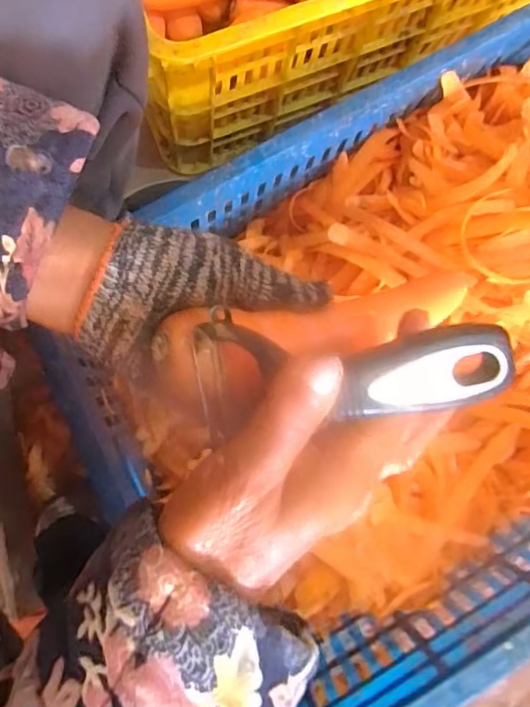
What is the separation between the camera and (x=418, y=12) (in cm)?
50.2

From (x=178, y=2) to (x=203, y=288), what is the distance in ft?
1.293

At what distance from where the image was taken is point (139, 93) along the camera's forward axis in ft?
1.050

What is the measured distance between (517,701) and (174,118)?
0.596 m

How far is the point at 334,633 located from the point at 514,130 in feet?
1.388

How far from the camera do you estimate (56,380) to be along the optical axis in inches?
15.11

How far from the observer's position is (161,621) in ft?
0.717

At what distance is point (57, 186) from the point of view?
0.238 m

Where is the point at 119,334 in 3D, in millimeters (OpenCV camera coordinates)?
(-68, -12, 256)

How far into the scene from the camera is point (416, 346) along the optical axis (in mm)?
233

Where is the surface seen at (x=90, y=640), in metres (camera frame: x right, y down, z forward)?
(-0.066, 0.097, 0.226)

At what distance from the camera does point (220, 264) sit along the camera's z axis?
25.7 cm

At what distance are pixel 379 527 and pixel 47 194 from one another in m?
0.329

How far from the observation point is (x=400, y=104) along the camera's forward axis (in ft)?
1.424

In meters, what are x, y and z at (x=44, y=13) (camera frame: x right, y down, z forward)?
(-0.120, -0.186, 0.255)

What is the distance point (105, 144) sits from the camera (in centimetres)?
34.7

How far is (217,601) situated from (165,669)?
26 mm

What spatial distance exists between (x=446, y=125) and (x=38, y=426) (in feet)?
1.731
